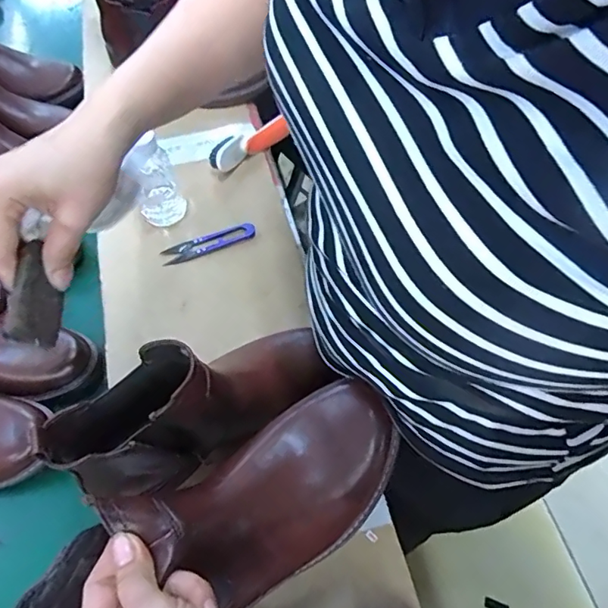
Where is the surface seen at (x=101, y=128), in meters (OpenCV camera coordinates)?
(-0.129, -0.111, 0.307)

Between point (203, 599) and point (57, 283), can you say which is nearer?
point (203, 599)

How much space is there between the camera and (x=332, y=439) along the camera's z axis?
1.304 feet

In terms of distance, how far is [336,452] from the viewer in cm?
39.6

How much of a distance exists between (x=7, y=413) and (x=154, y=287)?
204mm

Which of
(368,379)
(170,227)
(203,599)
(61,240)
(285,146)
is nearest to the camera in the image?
(203,599)

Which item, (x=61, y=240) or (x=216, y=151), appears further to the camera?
(x=216, y=151)

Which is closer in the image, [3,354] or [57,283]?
[57,283]

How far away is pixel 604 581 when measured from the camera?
110.7 centimetres

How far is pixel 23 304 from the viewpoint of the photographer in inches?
12.54

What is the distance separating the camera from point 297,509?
1.196 feet

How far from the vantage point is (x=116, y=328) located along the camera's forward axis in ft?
1.874

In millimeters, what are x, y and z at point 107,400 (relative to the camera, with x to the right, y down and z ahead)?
(-151, 74, 381)

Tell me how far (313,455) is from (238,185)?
1.382ft

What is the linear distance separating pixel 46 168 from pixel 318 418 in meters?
0.262

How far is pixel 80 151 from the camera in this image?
0.302 metres

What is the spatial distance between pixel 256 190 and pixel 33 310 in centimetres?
41.0

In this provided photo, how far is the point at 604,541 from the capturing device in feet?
3.763

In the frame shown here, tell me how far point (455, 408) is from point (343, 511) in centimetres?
11.4

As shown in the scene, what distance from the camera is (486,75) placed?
0.162 metres

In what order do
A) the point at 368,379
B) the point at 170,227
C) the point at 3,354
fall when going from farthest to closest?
1. the point at 170,227
2. the point at 3,354
3. the point at 368,379

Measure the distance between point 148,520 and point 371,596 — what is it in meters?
0.231

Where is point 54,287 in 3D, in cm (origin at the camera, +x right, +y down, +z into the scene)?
(-17.5, -1.2, 34.3)
